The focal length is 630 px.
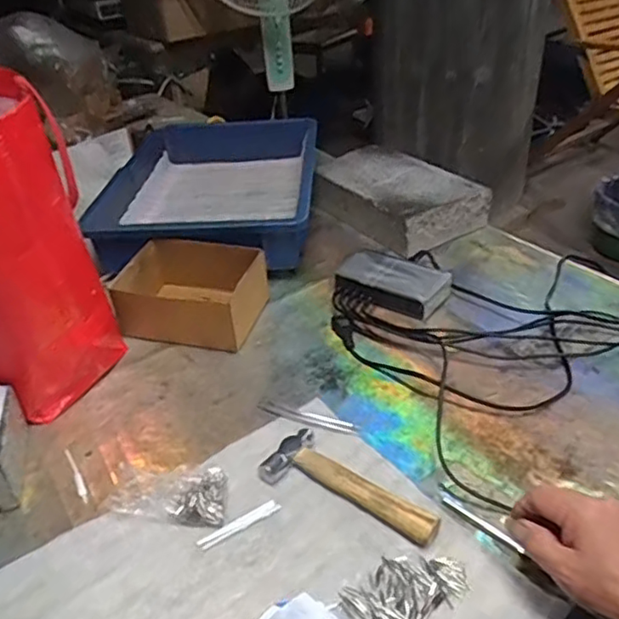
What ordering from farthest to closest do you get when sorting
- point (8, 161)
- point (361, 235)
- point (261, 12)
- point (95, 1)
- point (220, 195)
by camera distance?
1. point (95, 1)
2. point (261, 12)
3. point (220, 195)
4. point (361, 235)
5. point (8, 161)

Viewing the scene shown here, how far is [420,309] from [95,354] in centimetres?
35.5

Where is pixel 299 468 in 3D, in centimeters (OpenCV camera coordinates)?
(-0.9, 14.0, 55.5)

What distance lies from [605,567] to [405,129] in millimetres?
1402

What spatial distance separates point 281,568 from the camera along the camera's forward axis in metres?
0.484

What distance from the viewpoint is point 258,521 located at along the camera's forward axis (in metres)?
0.517

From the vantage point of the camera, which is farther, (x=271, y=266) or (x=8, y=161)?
(x=271, y=266)

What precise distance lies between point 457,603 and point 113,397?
1.281 ft

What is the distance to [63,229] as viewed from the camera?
1.898 ft

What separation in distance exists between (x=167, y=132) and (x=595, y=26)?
3.941ft

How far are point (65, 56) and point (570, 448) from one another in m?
1.145

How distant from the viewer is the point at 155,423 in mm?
609

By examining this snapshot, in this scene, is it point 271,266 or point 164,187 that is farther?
point 164,187

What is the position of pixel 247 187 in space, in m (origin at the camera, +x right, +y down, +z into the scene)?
(-0.096, -0.190, 0.977)

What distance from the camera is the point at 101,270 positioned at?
0.780 metres

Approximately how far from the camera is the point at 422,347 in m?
0.672

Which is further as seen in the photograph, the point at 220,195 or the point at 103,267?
the point at 220,195

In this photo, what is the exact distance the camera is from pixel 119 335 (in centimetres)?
69.9

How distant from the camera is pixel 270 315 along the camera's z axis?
74.6 centimetres

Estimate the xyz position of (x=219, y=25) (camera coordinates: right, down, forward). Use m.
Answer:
(-0.203, -0.642, 1.417)

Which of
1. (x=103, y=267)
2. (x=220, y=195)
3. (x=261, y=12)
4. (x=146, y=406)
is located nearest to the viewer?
(x=146, y=406)

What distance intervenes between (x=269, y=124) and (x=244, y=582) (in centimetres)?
76.3

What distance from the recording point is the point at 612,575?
37.6 centimetres
